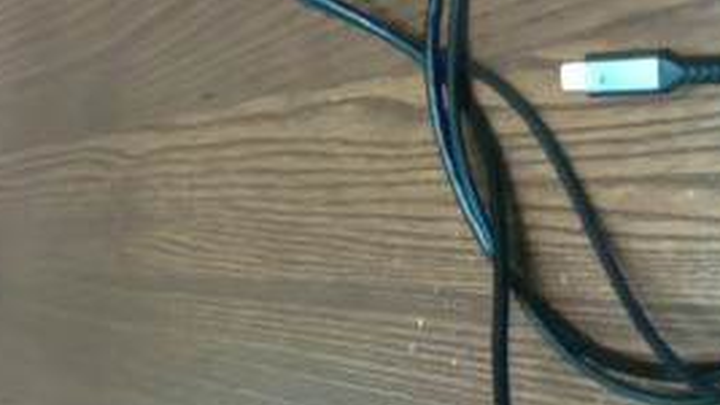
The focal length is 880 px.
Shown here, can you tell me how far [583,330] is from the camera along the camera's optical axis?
9.95 inches

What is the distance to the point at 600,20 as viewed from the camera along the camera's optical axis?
0.244 meters

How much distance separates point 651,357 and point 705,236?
3.8 cm

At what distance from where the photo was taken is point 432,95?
0.933 feet

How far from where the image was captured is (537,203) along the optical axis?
10.38 inches

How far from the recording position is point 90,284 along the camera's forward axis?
1.627ft

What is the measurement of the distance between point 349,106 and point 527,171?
8.4 centimetres

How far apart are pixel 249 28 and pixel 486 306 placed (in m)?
0.158

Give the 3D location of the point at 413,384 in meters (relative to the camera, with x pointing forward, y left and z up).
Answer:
(0.309, -0.020, -0.065)

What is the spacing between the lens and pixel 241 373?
39.1 cm

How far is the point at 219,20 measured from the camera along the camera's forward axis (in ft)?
1.255

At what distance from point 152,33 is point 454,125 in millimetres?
195

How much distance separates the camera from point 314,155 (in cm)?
34.2

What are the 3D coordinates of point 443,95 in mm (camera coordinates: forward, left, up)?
(284, -28, 33)

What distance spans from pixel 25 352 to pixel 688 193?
1.543 feet

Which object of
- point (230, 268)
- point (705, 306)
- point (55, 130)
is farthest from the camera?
point (55, 130)

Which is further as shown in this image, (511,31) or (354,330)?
(354,330)

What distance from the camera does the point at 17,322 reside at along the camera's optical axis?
0.581 metres

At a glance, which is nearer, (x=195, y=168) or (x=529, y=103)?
(x=529, y=103)

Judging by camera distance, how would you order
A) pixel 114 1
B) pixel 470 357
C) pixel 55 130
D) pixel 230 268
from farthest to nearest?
pixel 55 130
pixel 114 1
pixel 230 268
pixel 470 357

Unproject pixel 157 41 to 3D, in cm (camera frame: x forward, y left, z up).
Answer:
(41.9, 9.0, 7.1)

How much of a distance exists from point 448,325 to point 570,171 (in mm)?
72

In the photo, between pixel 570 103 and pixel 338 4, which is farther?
pixel 338 4
